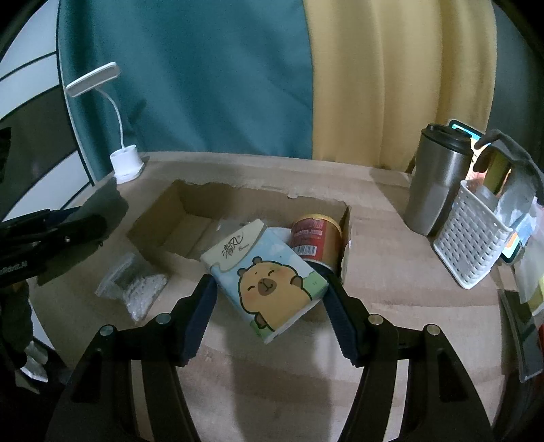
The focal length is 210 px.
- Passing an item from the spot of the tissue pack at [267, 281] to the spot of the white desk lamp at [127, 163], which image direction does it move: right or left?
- Left.
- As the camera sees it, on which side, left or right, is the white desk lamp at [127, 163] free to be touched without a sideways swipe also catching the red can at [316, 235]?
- Left.
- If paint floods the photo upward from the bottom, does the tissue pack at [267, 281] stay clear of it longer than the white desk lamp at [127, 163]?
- No.
